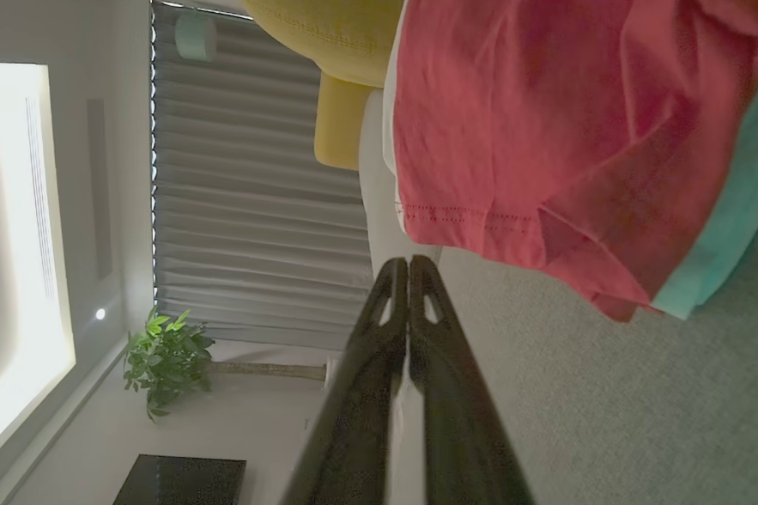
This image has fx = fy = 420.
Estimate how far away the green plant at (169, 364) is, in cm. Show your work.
Real span: about 64.2 cm
Opposite edges: (146, 324), (185, 392)
Apparent span = sqrt((185 - 146)^2 + (392 - 324)^2) = 78 px
Depth = focal length * real span / apparent span = 420 * 64.2 / 78 = 345.7 cm
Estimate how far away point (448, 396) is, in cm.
6.6
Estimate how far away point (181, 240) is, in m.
3.86
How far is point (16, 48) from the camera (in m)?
2.32
